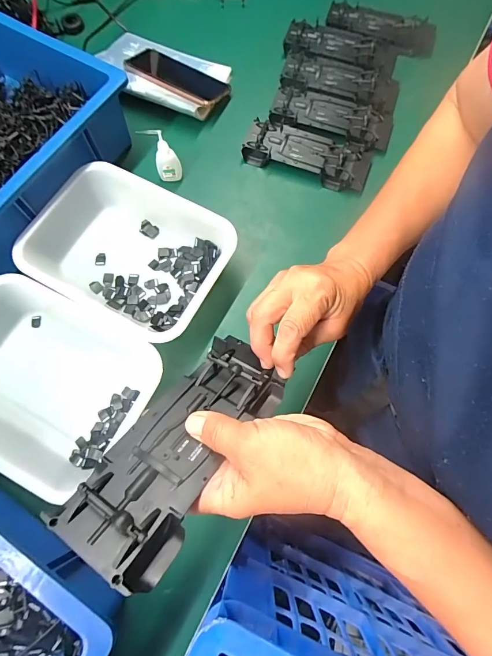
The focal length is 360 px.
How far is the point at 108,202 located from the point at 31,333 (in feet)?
0.709

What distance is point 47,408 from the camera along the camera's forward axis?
0.474 metres

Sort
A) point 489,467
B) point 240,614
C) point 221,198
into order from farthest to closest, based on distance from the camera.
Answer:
point 221,198
point 240,614
point 489,467

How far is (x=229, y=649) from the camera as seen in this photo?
0.284 metres

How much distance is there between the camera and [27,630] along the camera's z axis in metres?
0.355

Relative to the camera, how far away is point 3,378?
474 mm

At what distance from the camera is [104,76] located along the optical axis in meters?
0.484

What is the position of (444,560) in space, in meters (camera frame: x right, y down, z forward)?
(0.110, 0.128, 0.203)

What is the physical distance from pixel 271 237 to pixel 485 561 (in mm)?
434

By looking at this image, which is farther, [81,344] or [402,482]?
[81,344]

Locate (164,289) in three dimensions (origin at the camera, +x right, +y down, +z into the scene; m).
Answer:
(-0.113, -0.054, 0.502)

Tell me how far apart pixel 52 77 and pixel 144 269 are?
13.38 inches

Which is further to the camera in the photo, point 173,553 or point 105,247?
point 105,247

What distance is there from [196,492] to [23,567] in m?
0.199

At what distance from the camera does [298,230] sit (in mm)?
538

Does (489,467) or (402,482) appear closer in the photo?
(489,467)

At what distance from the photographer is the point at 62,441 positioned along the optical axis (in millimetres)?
455

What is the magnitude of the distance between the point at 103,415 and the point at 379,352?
33.4 centimetres

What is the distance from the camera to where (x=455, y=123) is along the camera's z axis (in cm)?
30.0

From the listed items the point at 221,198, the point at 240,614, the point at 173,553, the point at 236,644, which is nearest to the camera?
the point at 173,553

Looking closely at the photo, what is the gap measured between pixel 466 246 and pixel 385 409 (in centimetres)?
18.4

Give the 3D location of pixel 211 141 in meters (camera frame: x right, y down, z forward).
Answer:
(-0.057, -0.307, 0.587)

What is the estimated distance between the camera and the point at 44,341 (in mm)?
492
